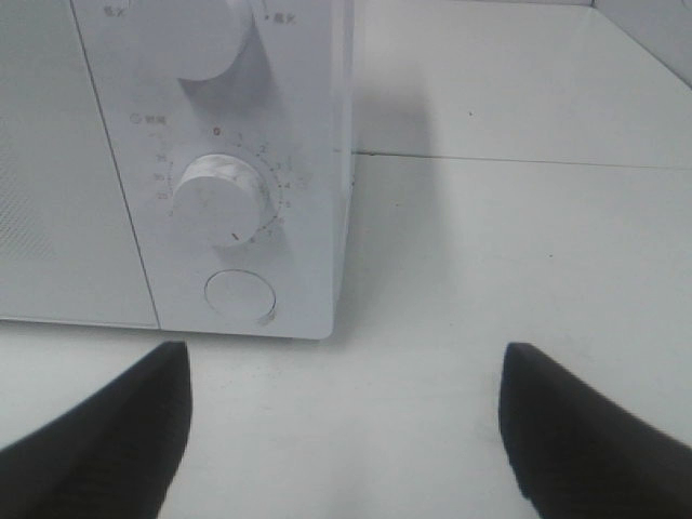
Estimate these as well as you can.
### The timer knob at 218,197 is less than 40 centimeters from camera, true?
Yep

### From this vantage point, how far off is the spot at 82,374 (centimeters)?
Looks like 28.7 centimeters.

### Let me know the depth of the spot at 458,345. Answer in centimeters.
Around 31.4 centimeters.

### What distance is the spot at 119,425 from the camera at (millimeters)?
The spot at 119,425 sits about 83 millimeters away.

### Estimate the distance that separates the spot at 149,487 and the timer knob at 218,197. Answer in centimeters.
Around 13.7 centimeters, point to point.

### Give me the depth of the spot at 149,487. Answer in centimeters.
I'd estimate 9.7 centimeters.

